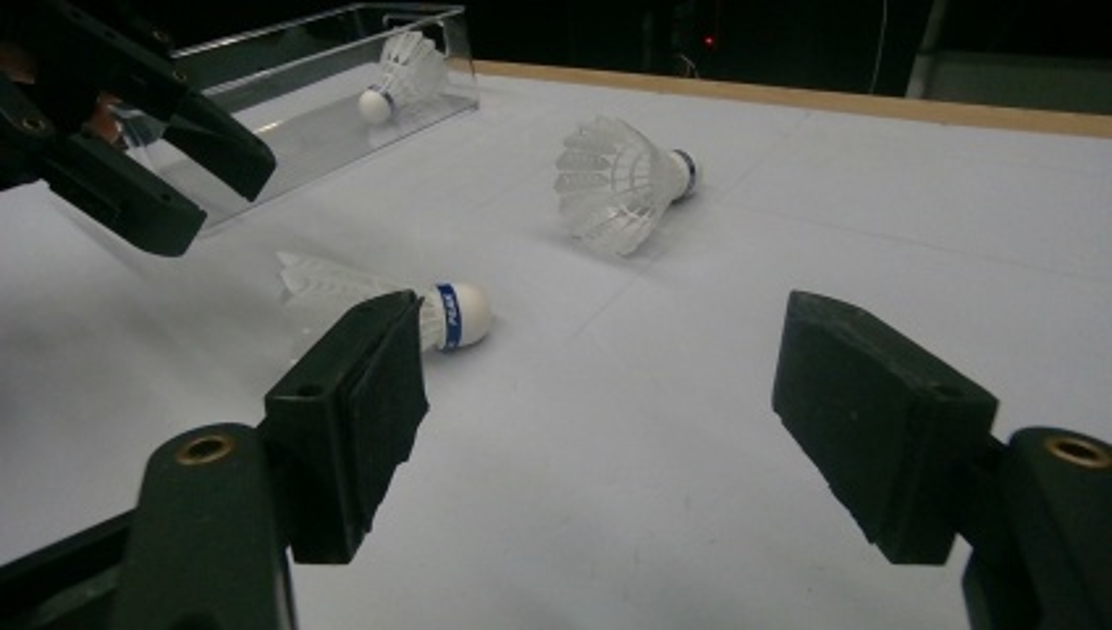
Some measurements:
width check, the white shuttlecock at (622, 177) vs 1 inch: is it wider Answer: Yep.
